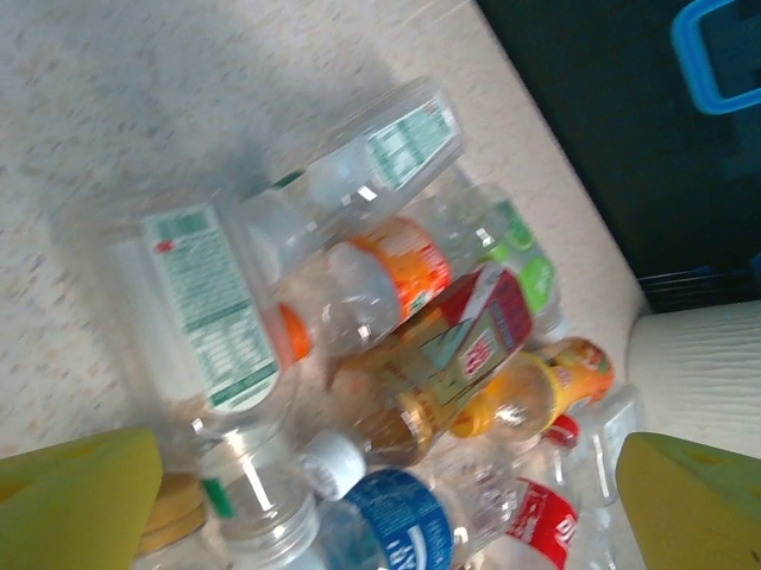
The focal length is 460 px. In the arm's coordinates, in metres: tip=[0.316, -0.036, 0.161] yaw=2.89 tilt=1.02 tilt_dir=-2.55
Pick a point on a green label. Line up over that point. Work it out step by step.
Green label: pixel (215, 309)
Going straight down, the gripper lands at: (177, 423)
Gap right in the image ≈ 0.005 m
Gap up in the image ≈ 0.041 m
Image right, in the arm's axes = (cos(yaw), sin(yaw)) = (cos(2.89), sin(2.89)) = (-0.969, 0.249)
Image up, in the arm's axes = (-sin(yaw), cos(yaw)) = (-0.249, -0.969)
Move = gap right × image right + gap up × image up = 0.005 × (-0.969, 0.249) + 0.041 × (-0.249, -0.969) = (-0.015, -0.038) m
Target = tip + move = (0.316, -0.036) + (-0.015, -0.038) = (0.301, -0.074) m
Length of the move = √((-0.015)² + (-0.038)²) = 0.041 m
Already lined up (within 0.02 m)? 0.041 ≥ 0.02, so no
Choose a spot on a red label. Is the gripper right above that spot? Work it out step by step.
Red label: pixel (545, 521)
Going straight down, the gripper lands at: (177, 423)
Gap right in the image ≈ 0.259 m
Gap up in the image ≈ -0.078 m
Image right, in the arm's axes = (cos(yaw), sin(yaw)) = (cos(2.89), sin(2.89)) = (-0.969, 0.249)
Image up, in the arm's axes = (-sin(yaw), cos(yaw)) = (-0.249, -0.969)
Move = gap right × image right + gap up × image up = 0.259 × (-0.969, 0.249) + (-0.078) × (-0.249, -0.969) = (-0.232, 0.140) m
Target = tip + move = (0.316, -0.036) + (-0.232, 0.140) = (0.084, 0.104) m
Length of the move = √((-0.232)² + 0.140²) = 0.271 m
Lined up (within 0.02 m)? 0.271 ≥ 0.02, so no
